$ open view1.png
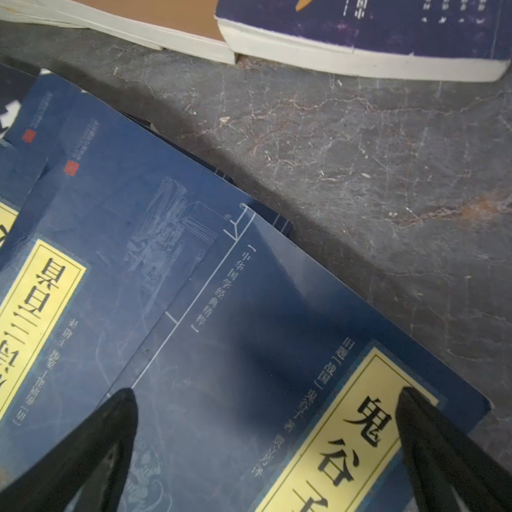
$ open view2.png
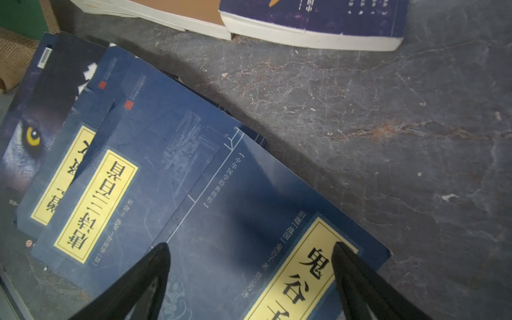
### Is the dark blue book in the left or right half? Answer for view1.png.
Left

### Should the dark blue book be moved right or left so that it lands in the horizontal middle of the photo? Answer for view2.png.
Right

